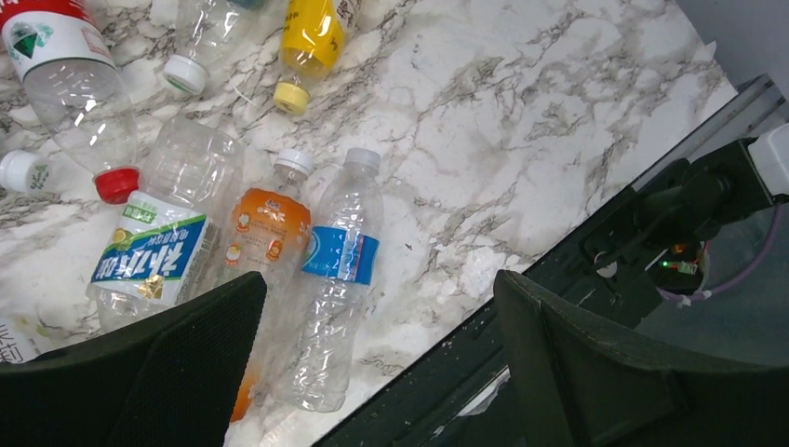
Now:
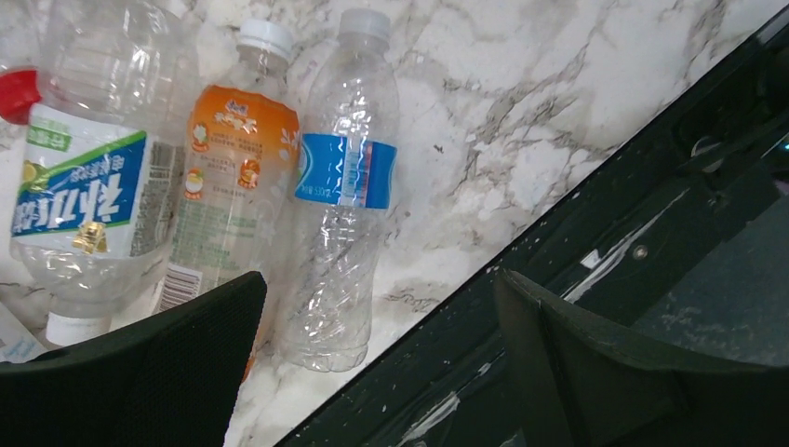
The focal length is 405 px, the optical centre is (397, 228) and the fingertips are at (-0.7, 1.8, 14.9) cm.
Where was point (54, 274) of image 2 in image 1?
[116, 312]
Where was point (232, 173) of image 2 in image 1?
[262, 249]
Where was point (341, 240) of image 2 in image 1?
[331, 308]
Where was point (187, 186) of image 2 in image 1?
[227, 256]
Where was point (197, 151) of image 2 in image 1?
[240, 231]
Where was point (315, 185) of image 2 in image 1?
[320, 262]
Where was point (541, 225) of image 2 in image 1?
[485, 311]
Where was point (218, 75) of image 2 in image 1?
[253, 182]
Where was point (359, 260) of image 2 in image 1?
[344, 324]
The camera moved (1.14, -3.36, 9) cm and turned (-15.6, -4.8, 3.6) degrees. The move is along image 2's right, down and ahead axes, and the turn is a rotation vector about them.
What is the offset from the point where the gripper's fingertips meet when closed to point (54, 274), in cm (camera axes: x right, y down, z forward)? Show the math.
Same point in image 1: (116, 312)
Lens distortion: small
Corrected for the turn = (116, 312) rotated by (15.6, 4.8, -3.6) degrees = (171, 214)
Shift in x = 171 - 54 = 117 px
Pixels from centre = 171 - 397 = -226 px
Depth = (focal length * move right - pixels from centre * move ahead) / shift = (405 * 1.14 - (-226) * 9) / 117 = (461.7 - (-2034)) / 117 = 2495.7 / 117 = 21.3 cm
Right of the camera ≈ -18.3 cm
Down from the camera ≈ 2.4 cm
Offset = (right, down, depth) - fingertips = (-18.3, 2.4, 21.3) - (-0.7, 1.8, 14.9) = (-17.6, 0.6, 6.4) cm
Between the fingers? no
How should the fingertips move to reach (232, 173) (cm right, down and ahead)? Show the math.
Same point in image 1: (262, 249)
Lens distortion: small
Corrected for the turn = (262, 249) rotated by (15.6, 4.8, -3.6) degrees = (295, 146)
Shift in x = 295 - 232 = 63 px
Pixels from centre = 295 - 397 = -102 px
Depth = (focal length * move right - pixels from centre * move ahead) / shift = (405 * 1.14 - (-102) * 9) / 63 = (461.7 - (-918)) / 63 = 1379.7 / 63 = 21.9 cm
Right of the camera = (x - centre x) * depth / focal length = (232 - 397) * 21.9 / 405 = -8.9 cm
Down from the camera = (y - centre y) * depth / focal length = (173 - 228) * 21.9 / 405 = -3.0 cm
Offset = (right, down, depth) - fingertips = (-8.9, -3.0, 21.9) - (-0.7, 1.8, 14.9) = (-8.2, -4.8, 7.0) cm
Between the fingers? no
